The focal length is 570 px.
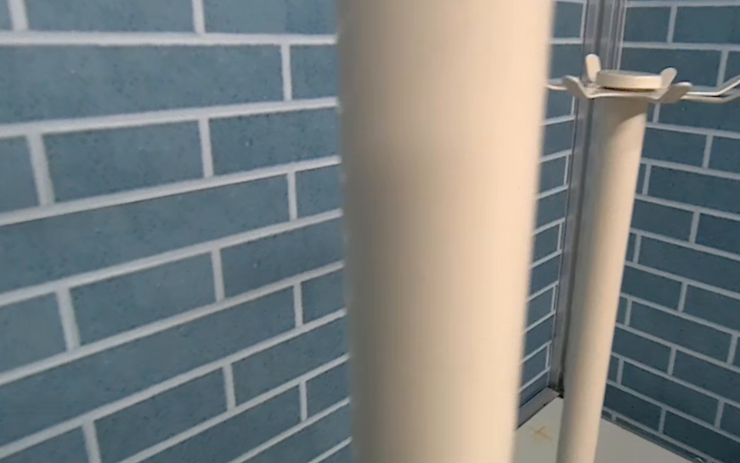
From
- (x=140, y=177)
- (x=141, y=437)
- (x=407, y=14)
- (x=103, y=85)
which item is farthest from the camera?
(x=141, y=437)

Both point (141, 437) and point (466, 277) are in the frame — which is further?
point (141, 437)

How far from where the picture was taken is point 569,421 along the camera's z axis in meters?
0.277

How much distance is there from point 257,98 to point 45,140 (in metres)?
0.124

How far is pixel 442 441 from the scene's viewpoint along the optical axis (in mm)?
60

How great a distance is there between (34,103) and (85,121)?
0.080 feet

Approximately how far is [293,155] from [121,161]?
0.116 m

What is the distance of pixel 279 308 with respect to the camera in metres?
0.441

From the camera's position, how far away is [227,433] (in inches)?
17.24

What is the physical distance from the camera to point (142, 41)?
0.333 meters

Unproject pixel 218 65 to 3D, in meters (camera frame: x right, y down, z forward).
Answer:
(-0.092, -0.096, 0.365)

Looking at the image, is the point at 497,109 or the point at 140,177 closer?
the point at 497,109

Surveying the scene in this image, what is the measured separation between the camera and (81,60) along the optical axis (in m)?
0.317

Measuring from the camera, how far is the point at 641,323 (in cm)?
69.8

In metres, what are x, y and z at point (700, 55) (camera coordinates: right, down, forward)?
(0.358, -0.177, 0.581)

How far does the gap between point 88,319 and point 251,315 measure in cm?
10.9

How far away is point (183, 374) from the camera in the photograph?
40.1 cm

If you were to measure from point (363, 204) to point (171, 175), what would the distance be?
33.1 centimetres

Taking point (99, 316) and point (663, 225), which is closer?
point (99, 316)

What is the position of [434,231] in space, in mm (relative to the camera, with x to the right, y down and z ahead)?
(6, 0, 52)

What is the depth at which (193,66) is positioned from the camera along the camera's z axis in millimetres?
355

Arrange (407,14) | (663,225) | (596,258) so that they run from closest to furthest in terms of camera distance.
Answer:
1. (407,14)
2. (596,258)
3. (663,225)

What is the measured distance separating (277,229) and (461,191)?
14.92 inches
